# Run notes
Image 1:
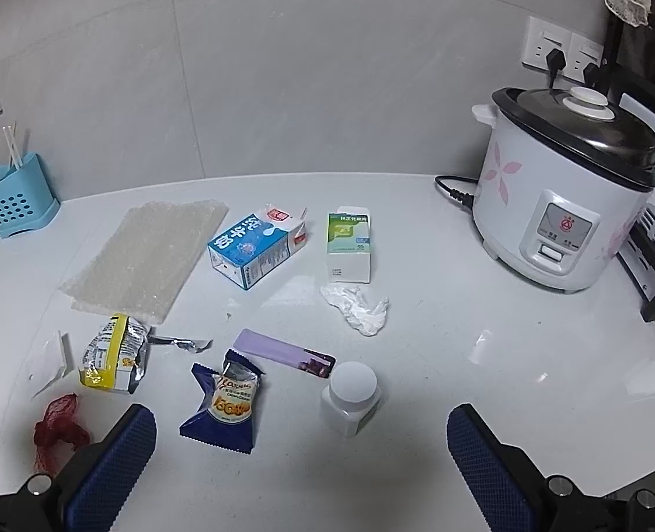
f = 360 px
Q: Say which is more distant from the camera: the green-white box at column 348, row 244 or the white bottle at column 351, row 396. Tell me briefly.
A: Probably the green-white box.
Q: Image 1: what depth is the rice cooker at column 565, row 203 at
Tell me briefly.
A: 0.327 meters from the camera.
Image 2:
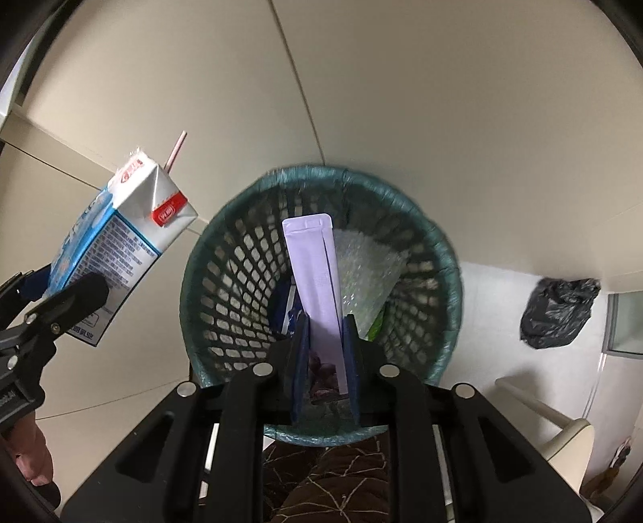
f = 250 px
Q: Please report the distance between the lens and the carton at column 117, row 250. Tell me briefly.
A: 0.085 meters or so.
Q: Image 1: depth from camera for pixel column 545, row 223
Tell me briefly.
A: Roughly 0.354 meters.
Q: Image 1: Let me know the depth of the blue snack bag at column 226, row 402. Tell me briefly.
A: Looks like 0.276 meters.
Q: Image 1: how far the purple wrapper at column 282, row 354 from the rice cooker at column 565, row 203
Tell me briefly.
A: It comes to 0.346 meters.
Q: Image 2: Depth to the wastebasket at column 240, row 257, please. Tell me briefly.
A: Maybe 0.300 meters.
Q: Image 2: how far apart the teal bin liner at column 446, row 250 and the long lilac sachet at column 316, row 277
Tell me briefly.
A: It's about 0.150 meters.
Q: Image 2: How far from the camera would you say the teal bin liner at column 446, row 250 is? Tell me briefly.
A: It's 0.210 meters away.
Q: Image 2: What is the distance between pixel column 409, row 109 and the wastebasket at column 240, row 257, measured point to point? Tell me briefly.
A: approx 0.249 meters
